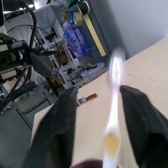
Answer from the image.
- closest to lens, the short brown strap near column 87, row 98 or the spot at column 133, row 104: The spot at column 133, row 104.
- additional distance the spot at column 65, row 28 beyond the spot at column 80, row 97: 0.627 meters.
- the spot at column 74, row 45 rearward offset from the spot at column 97, row 38: 0.236 meters.
- closest to lens, the spot at column 127, row 6 or the spot at column 2, row 43: The spot at column 2, row 43.
- the short brown strap near column 87, row 98 ↔ the spot at column 133, row 104 distance: 0.422 meters.
- measured distance the spot at column 65, row 28 to the spot at column 74, row 45: 0.152 meters.
